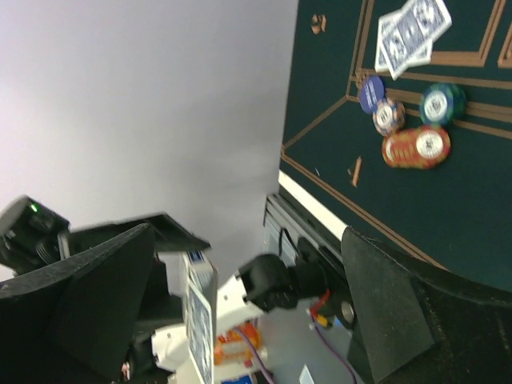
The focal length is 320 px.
Which direction and how far sideways to align the fingertips with the outermost blue-backed card at (424, 20) in millimeters? Reply in plain English. About 190 mm right.
How far must the end effector move forward until its tips are level with the outermost blue-backed card at (424, 20) in millimeters? Reply in plain English. 283 mm along the approach axis.
